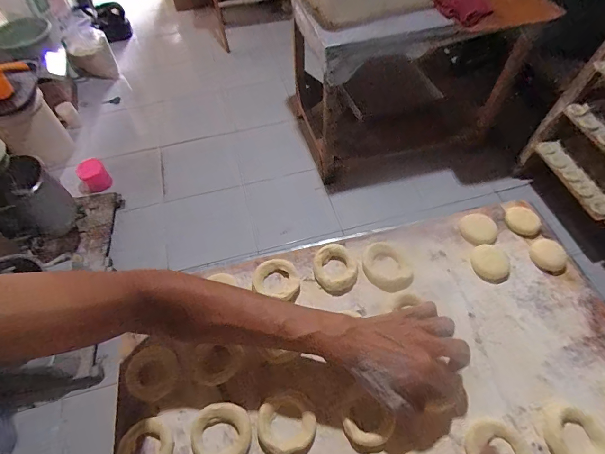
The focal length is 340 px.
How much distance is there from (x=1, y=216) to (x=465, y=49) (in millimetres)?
1859

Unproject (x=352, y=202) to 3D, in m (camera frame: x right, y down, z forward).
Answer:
(0.261, -0.131, 1.784)

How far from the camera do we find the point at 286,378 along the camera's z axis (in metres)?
0.41

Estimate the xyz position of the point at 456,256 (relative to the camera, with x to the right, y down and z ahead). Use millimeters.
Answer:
(217, 42, 481)

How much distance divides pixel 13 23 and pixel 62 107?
388 millimetres

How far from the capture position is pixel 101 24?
1952 mm

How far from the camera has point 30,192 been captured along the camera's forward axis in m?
1.19

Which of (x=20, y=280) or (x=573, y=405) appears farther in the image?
(x=573, y=405)

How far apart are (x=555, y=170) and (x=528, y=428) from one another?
1.47 metres

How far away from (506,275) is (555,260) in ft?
0.23

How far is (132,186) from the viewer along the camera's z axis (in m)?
1.73

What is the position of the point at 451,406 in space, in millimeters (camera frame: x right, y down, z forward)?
(166, 200, 380)

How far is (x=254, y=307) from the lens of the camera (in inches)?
14.09

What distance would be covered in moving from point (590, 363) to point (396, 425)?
0.24 metres

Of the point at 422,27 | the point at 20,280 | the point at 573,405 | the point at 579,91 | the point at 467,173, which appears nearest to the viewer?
the point at 20,280

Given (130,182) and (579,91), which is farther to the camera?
(130,182)

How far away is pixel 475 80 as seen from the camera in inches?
58.49

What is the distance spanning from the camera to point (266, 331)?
0.35 m

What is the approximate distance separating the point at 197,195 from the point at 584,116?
167.1 cm

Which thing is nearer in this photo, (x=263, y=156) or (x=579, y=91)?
(x=579, y=91)

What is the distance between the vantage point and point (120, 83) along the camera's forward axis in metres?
1.94

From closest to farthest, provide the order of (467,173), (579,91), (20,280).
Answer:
(20,280)
(579,91)
(467,173)

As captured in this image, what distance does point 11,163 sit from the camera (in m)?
1.10
